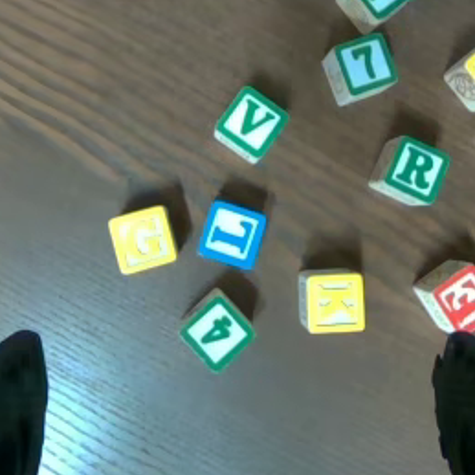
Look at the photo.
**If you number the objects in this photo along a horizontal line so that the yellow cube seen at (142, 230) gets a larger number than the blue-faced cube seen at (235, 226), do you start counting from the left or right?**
right

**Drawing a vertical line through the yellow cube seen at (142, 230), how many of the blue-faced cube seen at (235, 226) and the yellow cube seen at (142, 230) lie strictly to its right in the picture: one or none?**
one

